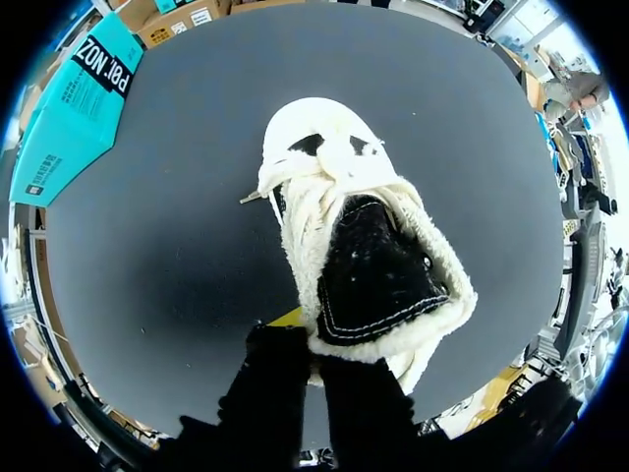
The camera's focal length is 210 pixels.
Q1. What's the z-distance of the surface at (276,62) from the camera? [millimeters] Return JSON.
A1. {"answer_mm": 178}

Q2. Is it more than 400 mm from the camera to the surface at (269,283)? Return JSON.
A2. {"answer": false}

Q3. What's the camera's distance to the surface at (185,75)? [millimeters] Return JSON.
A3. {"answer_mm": 171}

